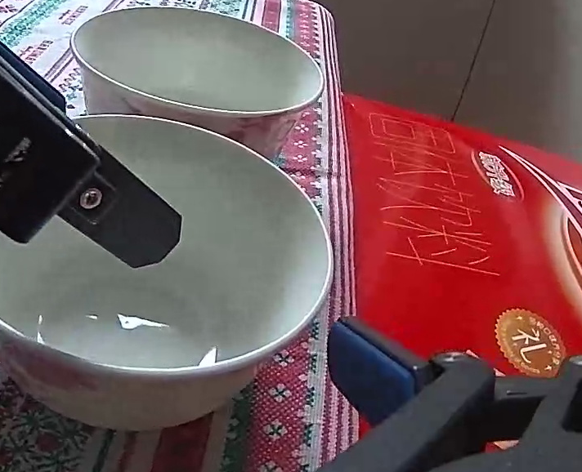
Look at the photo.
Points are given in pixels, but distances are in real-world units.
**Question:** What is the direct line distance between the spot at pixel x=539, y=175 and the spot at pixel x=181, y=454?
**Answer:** 31.3 cm.

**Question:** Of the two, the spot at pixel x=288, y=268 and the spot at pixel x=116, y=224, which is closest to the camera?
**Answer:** The spot at pixel x=116, y=224.

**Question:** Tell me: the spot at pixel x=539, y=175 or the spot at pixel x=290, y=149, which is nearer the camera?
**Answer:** The spot at pixel x=290, y=149.

